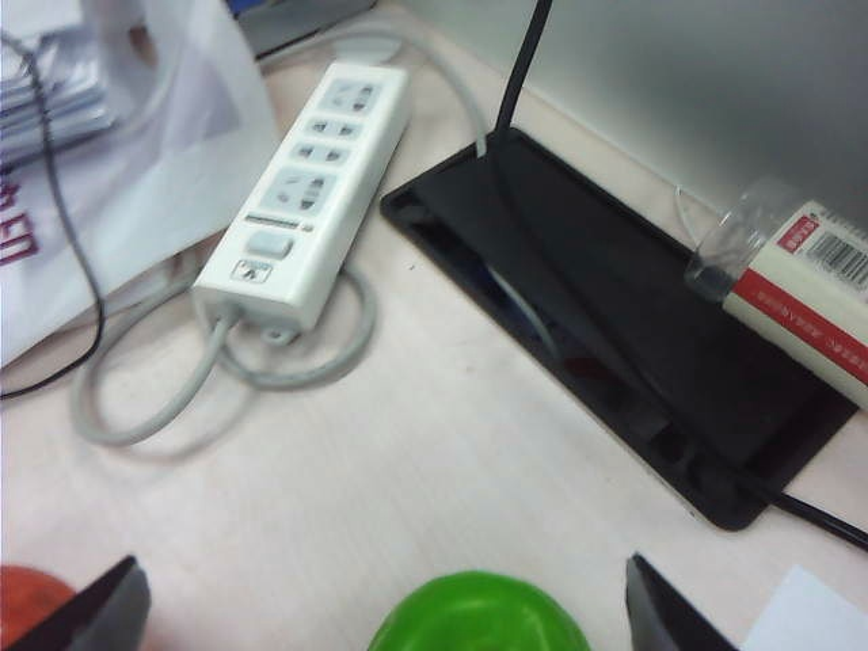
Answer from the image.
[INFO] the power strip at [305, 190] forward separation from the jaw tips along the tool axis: 26.4 centimeters
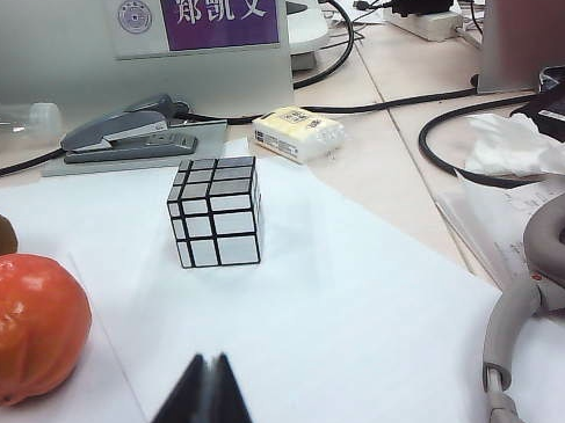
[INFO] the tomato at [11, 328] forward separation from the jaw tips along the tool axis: 11.1 centimeters
